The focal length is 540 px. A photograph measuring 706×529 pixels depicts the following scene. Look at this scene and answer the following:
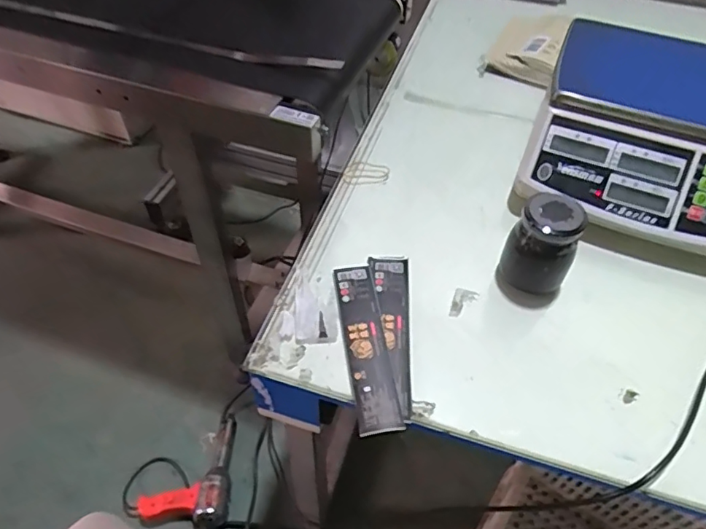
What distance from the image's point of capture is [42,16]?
2.258 ft

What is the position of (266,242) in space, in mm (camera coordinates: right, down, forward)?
(-210, -54, 1323)

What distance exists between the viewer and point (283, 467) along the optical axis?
1.06m

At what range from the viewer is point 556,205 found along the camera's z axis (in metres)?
0.52

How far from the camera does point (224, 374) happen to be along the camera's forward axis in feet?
3.68

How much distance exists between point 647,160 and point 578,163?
0.07 m

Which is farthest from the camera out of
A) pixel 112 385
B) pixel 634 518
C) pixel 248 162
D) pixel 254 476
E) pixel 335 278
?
pixel 248 162

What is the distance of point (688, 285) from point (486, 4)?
649 millimetres

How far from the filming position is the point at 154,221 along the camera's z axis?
1.39 metres

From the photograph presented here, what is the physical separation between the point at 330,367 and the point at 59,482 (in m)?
0.89

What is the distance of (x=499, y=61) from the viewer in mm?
857

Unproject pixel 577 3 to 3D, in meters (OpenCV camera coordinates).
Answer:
(0.431, -0.503, 1.046)

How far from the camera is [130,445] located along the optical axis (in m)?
1.13

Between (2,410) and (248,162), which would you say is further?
(248,162)

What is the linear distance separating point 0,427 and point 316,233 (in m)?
0.93

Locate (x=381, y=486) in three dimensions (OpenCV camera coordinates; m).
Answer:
(0.053, 0.423, 1.035)

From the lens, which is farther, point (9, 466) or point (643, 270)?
point (9, 466)

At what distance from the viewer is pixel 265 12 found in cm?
116.5

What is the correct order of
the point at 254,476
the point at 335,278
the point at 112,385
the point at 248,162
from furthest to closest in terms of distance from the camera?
the point at 248,162 > the point at 112,385 > the point at 254,476 > the point at 335,278

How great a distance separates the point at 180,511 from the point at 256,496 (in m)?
0.15

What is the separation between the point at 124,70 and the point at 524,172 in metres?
0.53

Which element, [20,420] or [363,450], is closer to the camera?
[363,450]

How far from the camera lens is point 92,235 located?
4.406ft
